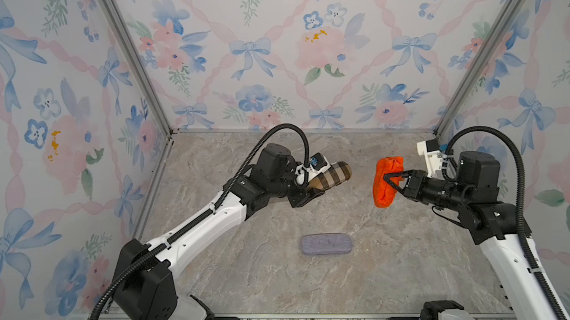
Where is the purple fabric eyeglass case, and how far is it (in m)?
(310, 244), 0.885 m
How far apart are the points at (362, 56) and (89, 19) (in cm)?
84.1
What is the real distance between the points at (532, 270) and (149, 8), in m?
1.116
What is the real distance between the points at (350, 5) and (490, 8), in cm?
42.9
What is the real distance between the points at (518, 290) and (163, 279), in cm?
53.3
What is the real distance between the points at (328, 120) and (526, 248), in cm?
86.6
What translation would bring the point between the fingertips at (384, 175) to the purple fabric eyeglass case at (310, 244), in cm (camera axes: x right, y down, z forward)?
-16.8, 22.3, 18.3
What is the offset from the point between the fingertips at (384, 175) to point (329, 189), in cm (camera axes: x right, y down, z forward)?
-12.7, 4.1, 6.2
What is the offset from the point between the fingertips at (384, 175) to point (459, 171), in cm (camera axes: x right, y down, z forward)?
9.9, -1.5, -14.2
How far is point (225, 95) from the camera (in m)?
1.135
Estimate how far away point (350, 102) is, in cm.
115.9
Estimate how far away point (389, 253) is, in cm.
90.0
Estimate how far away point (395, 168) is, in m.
0.682
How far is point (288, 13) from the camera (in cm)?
90.1
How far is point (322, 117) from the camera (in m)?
1.228
